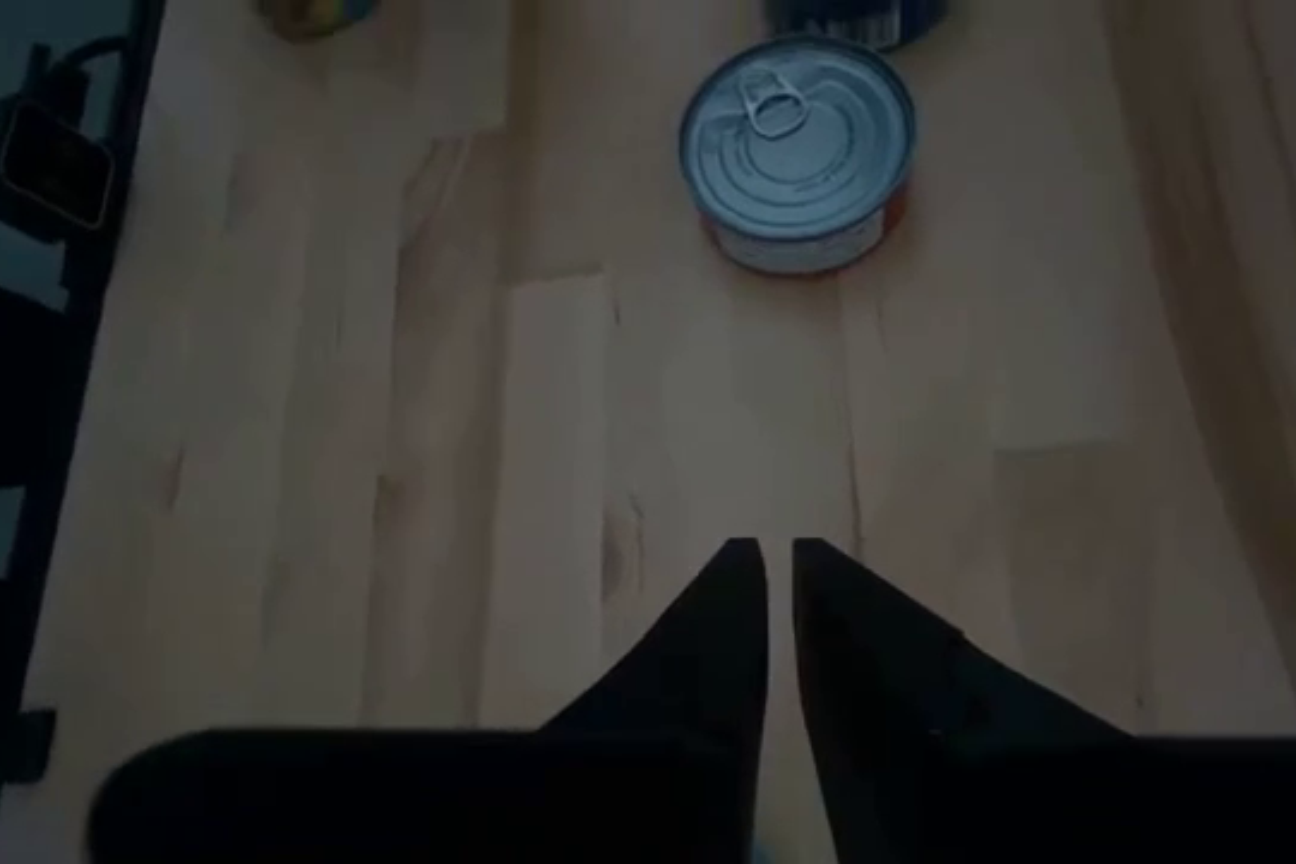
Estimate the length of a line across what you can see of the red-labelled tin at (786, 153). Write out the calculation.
Physical size: about 8.4 cm
Opposite edges: (679, 132), (905, 177)
Size in pixels = sqrt((905 - 679)^2 + (177 - 132)^2) = 230 px
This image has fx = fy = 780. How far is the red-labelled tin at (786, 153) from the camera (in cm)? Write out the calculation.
Distance from the camera = focal length * physical size / size in pixels = 780 * 8.4 / 230 = 28.5 cm
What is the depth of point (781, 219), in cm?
27.2
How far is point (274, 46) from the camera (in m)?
0.384
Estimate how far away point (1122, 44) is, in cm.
30.1
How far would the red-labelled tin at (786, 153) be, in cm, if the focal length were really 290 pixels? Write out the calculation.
Distance from the camera = focal length * physical size / size in pixels = 290 * 8.4 / 230 = 10.6 cm
